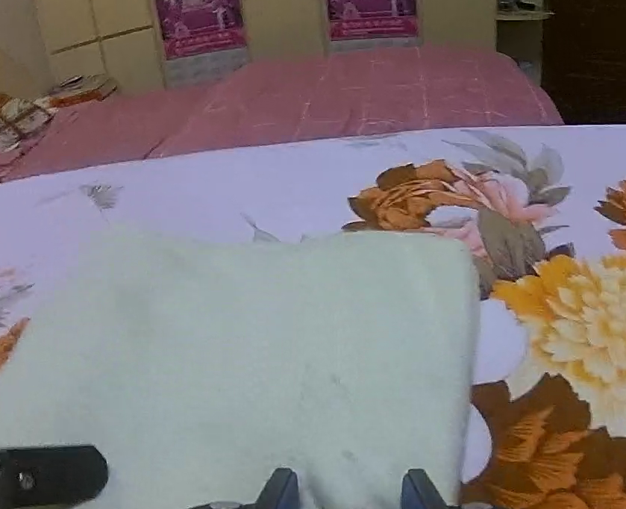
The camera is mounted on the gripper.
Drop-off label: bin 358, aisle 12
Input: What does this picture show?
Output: A pale greenish-white cloth lies on a white surface printed with large flowers, with a pink-covered surface behind it.
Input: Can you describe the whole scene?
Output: A pale, soft-looking cloth is spread on a white floral fabric with orange, yellow and pink flowers, and dark gripper parts show at the bottom edge. Behind it is a wide pink-covered surface with some items at its left end. Cream-coloured panels with pink posters or pictures stand at the back.
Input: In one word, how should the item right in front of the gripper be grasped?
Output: Gently
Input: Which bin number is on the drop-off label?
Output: The label says bin 358.
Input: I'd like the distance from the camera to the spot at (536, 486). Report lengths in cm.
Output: approximately 17.1 cm
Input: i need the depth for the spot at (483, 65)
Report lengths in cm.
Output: approximately 171.2 cm
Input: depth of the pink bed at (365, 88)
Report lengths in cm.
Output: approximately 152.8 cm
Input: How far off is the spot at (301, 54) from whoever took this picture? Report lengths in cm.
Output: approximately 243.8 cm
